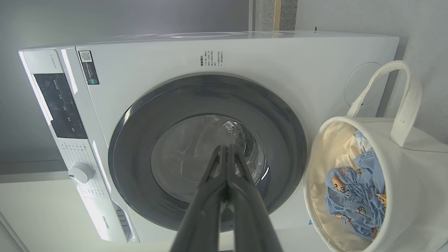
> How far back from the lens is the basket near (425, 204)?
About 316 millimeters.
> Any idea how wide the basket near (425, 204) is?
roughly 313 millimeters
